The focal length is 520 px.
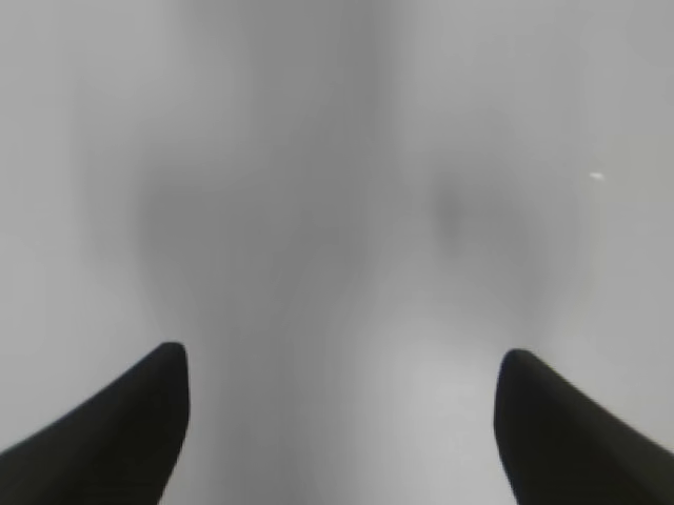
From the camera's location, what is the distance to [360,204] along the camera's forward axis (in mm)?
188

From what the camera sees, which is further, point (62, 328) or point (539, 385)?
point (62, 328)

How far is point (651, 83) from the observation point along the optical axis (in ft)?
0.564

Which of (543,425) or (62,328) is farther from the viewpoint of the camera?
(62,328)

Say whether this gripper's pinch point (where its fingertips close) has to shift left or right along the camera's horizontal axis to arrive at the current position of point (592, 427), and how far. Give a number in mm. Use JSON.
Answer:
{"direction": "right", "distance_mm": 40}

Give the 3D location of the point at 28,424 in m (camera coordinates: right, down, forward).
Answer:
(-0.125, 0.077, 0.211)

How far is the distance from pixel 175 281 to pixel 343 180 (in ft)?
0.249

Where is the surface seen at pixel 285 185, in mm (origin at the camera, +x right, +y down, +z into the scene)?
(-19, -18, 192)

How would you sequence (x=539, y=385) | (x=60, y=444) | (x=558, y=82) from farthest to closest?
1. (x=558, y=82)
2. (x=539, y=385)
3. (x=60, y=444)

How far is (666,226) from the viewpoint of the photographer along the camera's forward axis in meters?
0.174

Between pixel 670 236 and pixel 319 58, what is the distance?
0.134m

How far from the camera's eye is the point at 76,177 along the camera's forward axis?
8.00 inches

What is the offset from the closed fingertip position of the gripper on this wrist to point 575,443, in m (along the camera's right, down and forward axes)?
(0.037, 0.002, -0.035)

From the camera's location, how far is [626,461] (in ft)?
0.252

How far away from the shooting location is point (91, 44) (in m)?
0.200

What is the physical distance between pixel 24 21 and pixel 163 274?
11.3cm

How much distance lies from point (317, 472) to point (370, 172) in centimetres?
11.4

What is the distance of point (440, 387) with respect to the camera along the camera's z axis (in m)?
0.188

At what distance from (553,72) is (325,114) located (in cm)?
7.9

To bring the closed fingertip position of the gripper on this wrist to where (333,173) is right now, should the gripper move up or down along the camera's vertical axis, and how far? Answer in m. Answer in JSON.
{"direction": "up", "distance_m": 0.055}

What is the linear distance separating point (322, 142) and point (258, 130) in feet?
0.081

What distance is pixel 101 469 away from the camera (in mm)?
80

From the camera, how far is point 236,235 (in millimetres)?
196

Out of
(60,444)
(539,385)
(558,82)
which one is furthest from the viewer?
(558,82)

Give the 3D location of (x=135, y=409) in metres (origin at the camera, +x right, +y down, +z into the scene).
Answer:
(-0.035, 0.030, 0.091)

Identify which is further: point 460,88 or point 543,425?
point 460,88

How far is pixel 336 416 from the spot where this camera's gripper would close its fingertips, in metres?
0.082
